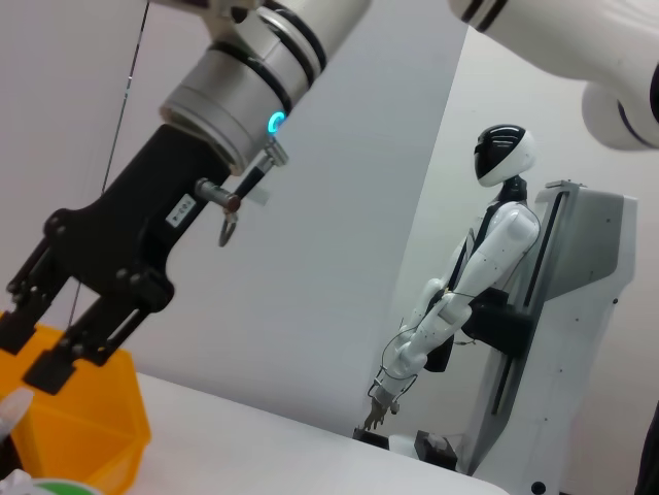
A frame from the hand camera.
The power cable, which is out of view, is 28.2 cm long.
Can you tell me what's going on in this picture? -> A white robot arm with a black gripper reaches over a white table, while a humanoid robot with a black and white head stands in the background.
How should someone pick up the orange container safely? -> Wait until the robot arm has stopped, then lift the container by its sides with both hands.
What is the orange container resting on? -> The white table.
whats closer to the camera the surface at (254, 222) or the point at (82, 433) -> the point at (82, 433)
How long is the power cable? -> 28.2 cm
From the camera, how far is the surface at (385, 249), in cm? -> about 80.5 cm
